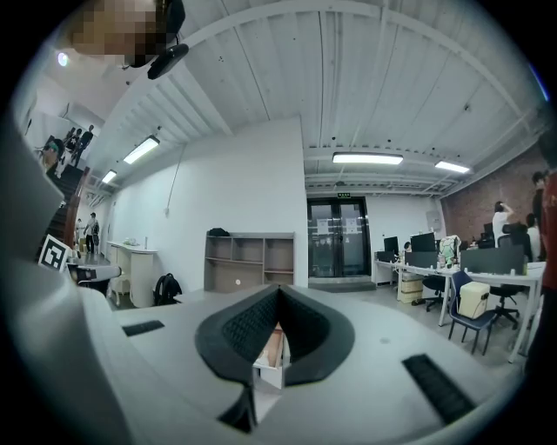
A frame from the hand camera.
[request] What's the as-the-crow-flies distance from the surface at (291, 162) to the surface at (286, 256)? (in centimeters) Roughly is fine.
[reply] 96 cm
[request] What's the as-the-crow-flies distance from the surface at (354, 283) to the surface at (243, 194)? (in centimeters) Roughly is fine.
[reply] 350 cm
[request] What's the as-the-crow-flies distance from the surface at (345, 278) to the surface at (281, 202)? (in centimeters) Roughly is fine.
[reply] 311 cm
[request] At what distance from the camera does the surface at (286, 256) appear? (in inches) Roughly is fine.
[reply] 45 in
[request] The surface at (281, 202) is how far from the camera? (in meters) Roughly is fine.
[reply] 1.25 m
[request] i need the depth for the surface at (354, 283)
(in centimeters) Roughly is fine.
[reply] 298 cm
